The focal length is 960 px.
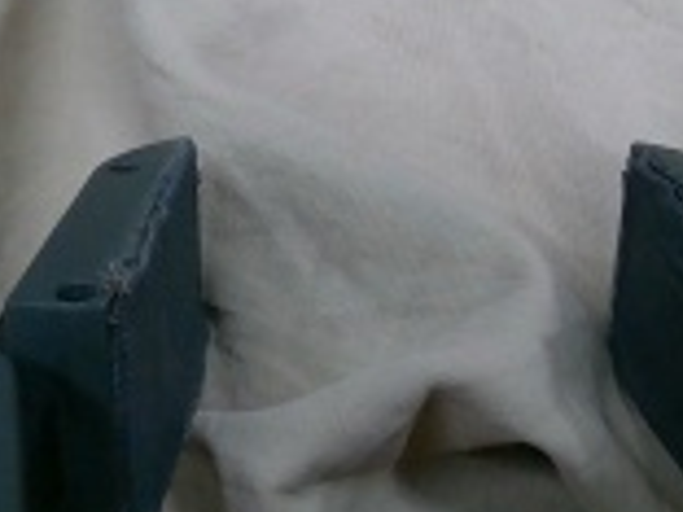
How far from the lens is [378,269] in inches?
3.72

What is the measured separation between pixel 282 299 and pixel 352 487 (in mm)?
19

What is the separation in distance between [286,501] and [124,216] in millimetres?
29

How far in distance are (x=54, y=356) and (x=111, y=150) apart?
40 millimetres

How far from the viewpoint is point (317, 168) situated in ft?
0.320

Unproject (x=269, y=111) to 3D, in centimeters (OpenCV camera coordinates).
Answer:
(-0.8, -1.6, 10.2)

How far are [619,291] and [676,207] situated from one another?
1.2cm

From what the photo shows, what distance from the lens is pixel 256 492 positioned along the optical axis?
0.280 feet

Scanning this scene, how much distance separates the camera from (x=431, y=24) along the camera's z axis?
0.111m

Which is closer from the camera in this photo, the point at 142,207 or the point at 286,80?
the point at 142,207

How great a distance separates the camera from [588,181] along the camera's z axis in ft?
0.327

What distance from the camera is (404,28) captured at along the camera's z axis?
0.111 m

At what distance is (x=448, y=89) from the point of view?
0.105 meters

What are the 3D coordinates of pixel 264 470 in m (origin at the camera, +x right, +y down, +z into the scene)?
(-0.007, 0.019, 0.086)

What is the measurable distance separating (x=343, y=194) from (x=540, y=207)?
2.1 centimetres

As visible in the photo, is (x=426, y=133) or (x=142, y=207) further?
(x=426, y=133)

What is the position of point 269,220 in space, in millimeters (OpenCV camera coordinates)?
(-7, -4, 97)

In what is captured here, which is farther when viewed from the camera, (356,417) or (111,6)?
(111,6)

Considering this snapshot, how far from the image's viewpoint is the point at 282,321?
9.4 cm

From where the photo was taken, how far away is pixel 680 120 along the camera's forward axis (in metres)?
0.102
